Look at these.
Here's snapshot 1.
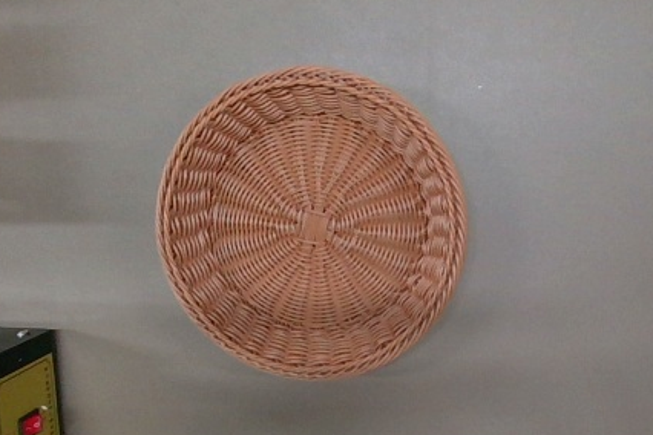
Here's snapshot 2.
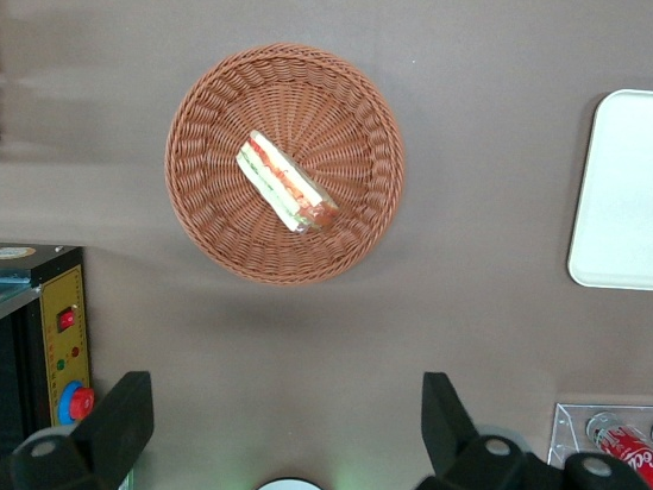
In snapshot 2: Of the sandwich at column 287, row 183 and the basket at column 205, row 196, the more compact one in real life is the sandwich.
